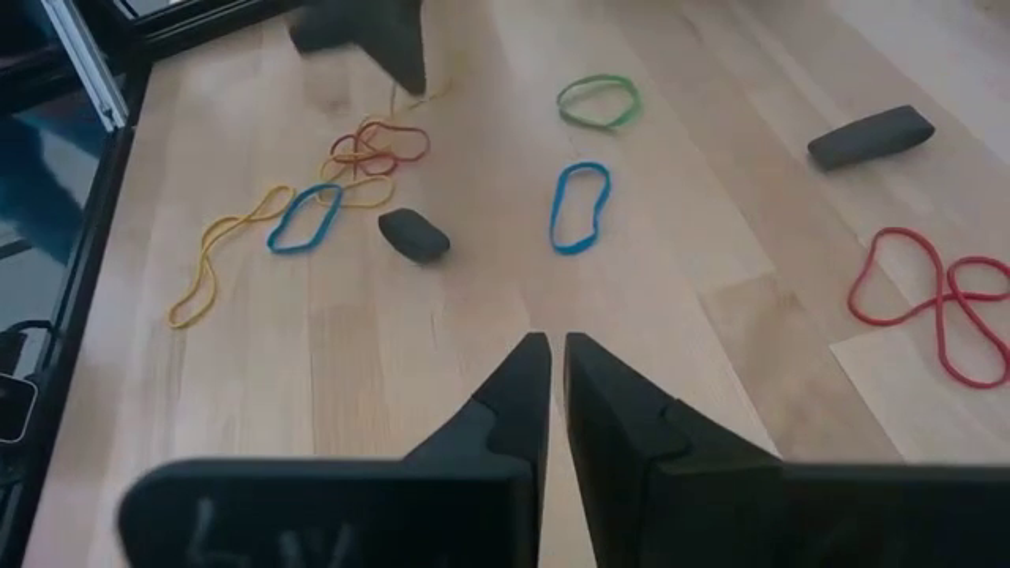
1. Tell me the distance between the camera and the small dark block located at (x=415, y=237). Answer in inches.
roughly 13.1 inches
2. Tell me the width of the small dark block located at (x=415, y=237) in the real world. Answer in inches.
roughly 1.1 inches
